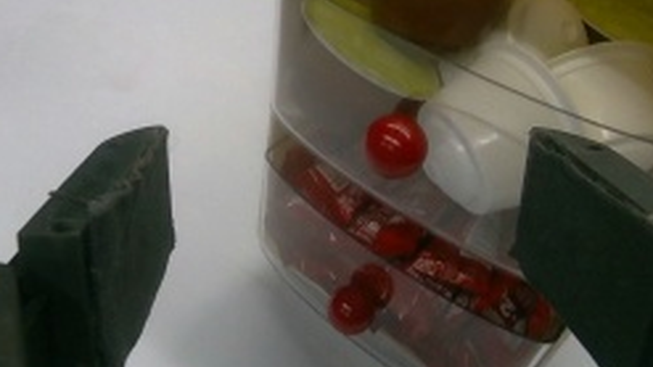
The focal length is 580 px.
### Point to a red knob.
[397, 146]

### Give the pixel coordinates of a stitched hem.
not visible

